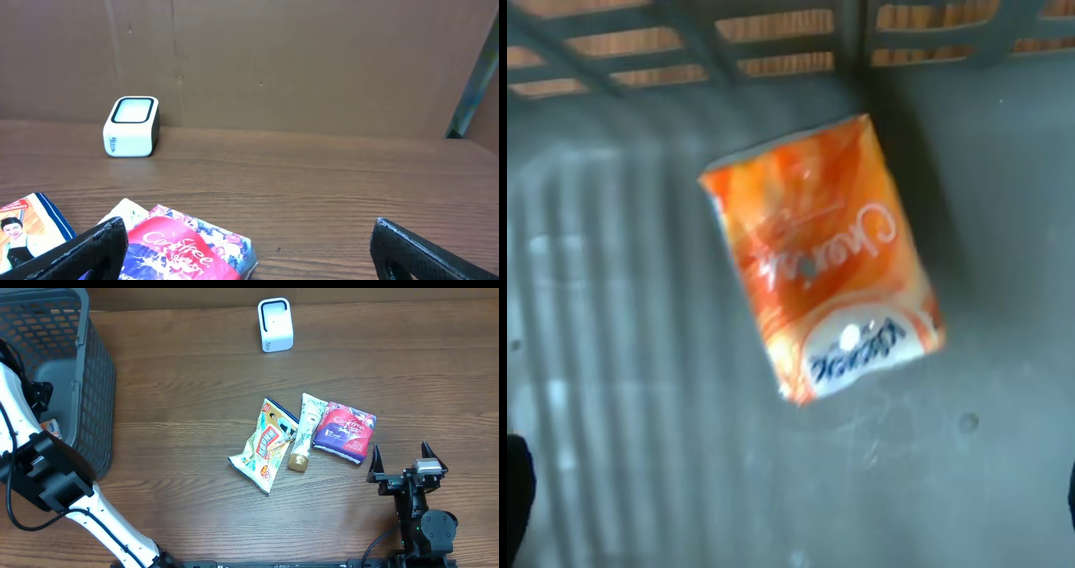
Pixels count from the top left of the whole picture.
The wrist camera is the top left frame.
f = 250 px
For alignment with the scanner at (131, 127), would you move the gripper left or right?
left
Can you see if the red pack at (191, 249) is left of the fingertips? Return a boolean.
True
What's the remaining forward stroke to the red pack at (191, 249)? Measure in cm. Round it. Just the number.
9
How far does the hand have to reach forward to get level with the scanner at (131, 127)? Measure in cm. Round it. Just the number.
37
